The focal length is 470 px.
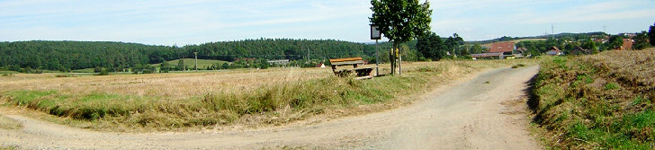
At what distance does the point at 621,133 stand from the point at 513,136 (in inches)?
72.4

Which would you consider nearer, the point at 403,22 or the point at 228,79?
the point at 403,22

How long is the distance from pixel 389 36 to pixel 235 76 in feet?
46.7

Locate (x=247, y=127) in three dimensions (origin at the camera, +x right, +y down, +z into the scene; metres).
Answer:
(-1.69, 1.11, 10.10)

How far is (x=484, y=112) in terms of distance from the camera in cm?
1028

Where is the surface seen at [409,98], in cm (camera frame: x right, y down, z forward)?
(232, 66, 1339)

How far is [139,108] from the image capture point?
1139cm

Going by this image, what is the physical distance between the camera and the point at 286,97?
11648mm

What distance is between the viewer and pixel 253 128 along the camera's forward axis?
32.6ft

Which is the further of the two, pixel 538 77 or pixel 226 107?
pixel 538 77

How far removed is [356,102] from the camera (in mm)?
12180

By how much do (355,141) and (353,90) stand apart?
16.5ft

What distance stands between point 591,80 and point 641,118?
16.4 ft

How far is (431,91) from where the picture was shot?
49.6 feet

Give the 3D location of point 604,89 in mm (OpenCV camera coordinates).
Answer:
(5251, 273, 9016)

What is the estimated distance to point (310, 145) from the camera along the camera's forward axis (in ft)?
25.8

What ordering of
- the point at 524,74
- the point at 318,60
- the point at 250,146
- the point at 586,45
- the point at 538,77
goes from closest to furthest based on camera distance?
1. the point at 250,146
2. the point at 538,77
3. the point at 524,74
4. the point at 586,45
5. the point at 318,60

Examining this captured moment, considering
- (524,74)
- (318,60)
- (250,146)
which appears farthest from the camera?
(318,60)

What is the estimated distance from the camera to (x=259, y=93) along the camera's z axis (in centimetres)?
1157

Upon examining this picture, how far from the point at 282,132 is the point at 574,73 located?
8.76 meters

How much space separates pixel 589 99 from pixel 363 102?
17.6ft

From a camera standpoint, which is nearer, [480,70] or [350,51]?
[480,70]

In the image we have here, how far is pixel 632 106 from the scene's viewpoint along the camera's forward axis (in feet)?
23.2
